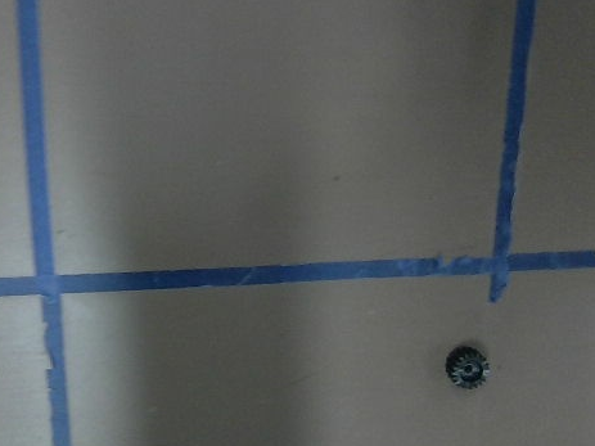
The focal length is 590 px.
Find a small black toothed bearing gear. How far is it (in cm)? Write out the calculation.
Position in the image: (468, 366)
Endpoints: (451, 351), (483, 383)
Size in pixels = sqrt((483 - 451)^2 + (383 - 351)^2) = 45 px
Real size: about 2.5 cm
Depth = focal length * real size / size in pixels = 590 * 2.5 / 45 = 32.8 cm
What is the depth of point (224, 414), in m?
0.34
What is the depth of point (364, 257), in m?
0.32
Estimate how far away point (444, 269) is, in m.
0.33
